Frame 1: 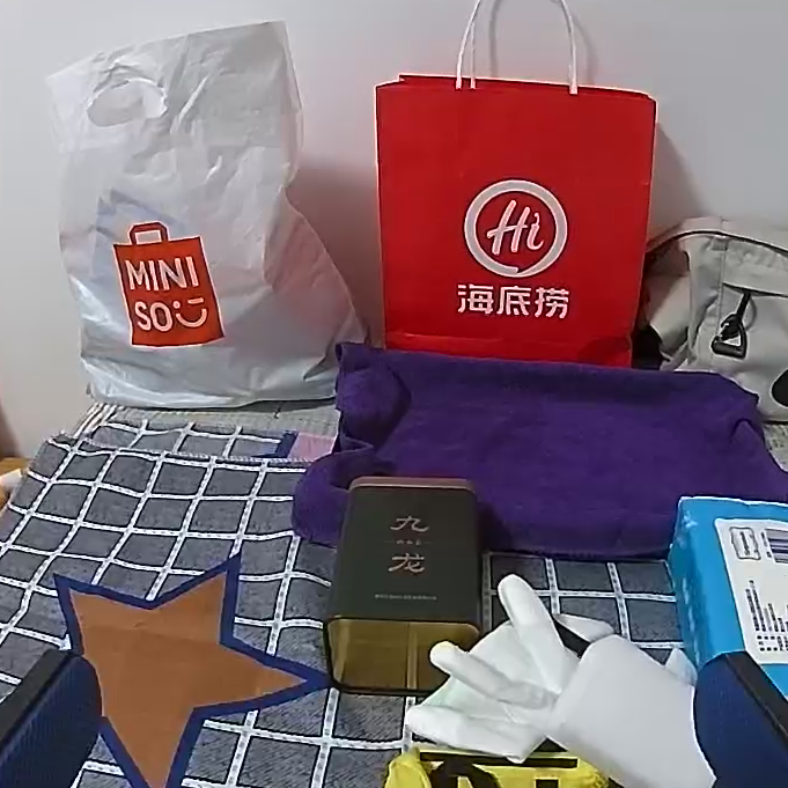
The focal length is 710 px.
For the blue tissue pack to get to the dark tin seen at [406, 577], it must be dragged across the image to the left.
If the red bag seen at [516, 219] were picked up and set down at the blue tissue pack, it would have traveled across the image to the right.
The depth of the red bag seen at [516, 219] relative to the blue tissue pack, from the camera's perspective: farther.
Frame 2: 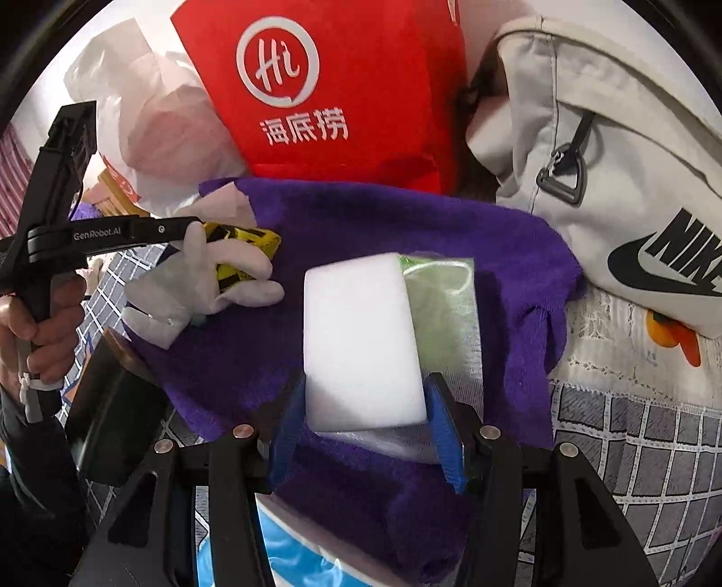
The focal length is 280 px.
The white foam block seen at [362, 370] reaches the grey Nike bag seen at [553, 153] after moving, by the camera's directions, 4.7 inches to the right, 4.8 inches up and 0.7 inches forward.
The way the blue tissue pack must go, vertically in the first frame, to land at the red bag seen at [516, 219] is up.
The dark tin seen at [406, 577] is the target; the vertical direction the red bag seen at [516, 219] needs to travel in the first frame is down.
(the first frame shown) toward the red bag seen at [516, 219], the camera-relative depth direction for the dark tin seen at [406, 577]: farther
